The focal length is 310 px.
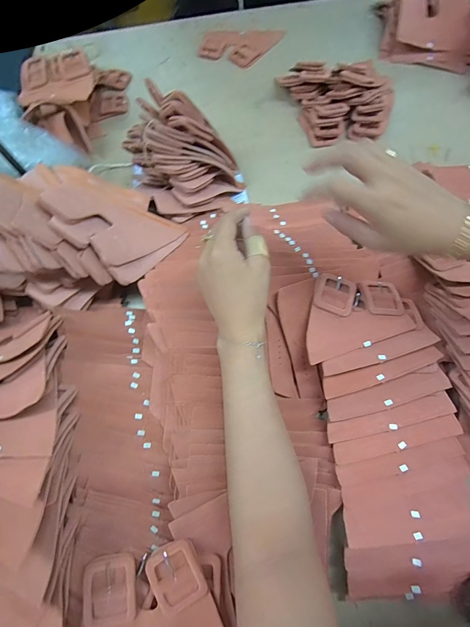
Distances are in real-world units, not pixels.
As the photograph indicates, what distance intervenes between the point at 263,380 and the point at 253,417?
3.5 centimetres

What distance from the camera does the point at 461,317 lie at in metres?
0.361

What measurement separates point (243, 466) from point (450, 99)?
67.5cm

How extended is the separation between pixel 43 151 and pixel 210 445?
18.50 inches

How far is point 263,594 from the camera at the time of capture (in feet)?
0.783

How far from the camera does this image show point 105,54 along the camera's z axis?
0.618 m

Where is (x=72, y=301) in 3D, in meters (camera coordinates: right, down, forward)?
(-0.208, -0.015, 0.396)

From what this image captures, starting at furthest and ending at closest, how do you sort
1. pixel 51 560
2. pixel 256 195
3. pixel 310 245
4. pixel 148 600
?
pixel 256 195 > pixel 310 245 > pixel 148 600 > pixel 51 560

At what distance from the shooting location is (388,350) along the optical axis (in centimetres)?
36.3

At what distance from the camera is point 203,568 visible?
300 mm

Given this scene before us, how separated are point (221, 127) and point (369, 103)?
0.244m

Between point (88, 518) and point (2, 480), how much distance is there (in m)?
0.092

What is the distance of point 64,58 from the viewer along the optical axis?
1.696 ft

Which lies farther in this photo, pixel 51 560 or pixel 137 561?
pixel 137 561

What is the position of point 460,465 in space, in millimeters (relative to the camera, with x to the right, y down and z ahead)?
(241, 162, 331)

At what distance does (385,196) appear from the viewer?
0.258 meters

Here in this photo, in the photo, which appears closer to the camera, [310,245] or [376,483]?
[376,483]

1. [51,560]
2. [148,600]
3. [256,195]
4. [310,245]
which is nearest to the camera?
[51,560]

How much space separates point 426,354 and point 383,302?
7.6 centimetres

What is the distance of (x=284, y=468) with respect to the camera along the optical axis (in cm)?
28.6

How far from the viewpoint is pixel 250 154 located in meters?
0.529

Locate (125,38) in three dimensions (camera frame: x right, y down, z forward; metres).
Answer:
(-0.222, -0.558, 0.628)
